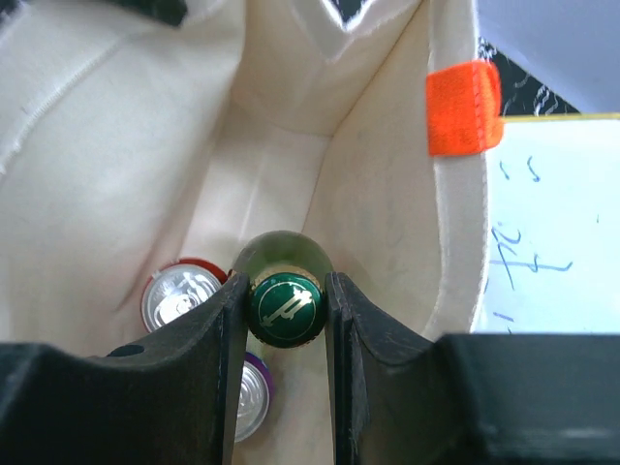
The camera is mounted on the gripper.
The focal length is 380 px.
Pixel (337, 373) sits 11.2 cm from the camera.
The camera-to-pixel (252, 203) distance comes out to 38.4 cm.
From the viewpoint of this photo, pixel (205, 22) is 17.4 cm away.
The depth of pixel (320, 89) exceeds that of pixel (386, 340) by 20.9 cm.
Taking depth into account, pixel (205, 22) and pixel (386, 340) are 16.5 cm apart.
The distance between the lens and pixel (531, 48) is 46.8 cm.
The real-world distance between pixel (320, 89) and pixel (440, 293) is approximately 18.8 cm.
